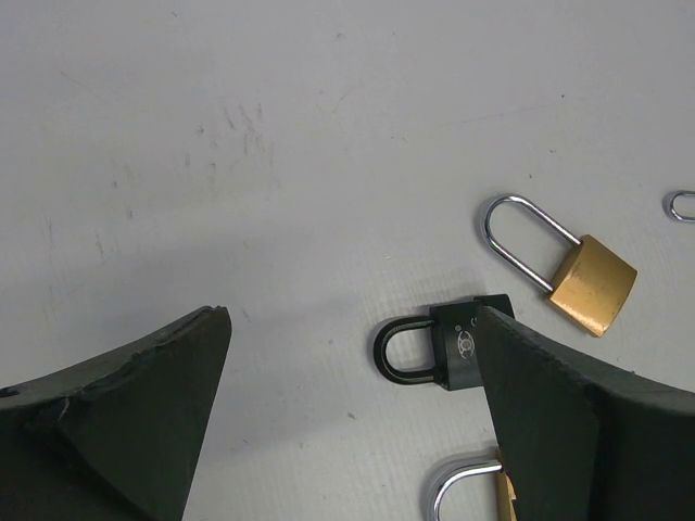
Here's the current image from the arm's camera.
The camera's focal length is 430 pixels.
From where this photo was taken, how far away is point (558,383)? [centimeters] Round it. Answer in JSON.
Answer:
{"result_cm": 9}
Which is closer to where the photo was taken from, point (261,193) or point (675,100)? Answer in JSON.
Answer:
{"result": "point (261,193)"}
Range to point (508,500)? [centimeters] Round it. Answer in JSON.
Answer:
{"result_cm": 26}
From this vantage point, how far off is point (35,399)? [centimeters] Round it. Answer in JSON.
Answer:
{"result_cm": 7}
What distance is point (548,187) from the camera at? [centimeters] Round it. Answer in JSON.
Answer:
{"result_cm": 31}
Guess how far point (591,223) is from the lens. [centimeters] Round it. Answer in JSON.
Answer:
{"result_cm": 31}
